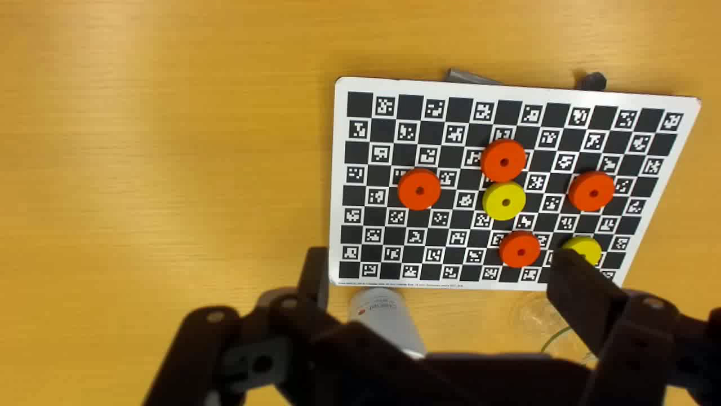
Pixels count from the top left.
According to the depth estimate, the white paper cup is 382 millimeters from the camera.
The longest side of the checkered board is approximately 299 millimeters.
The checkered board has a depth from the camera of 336 millimeters.
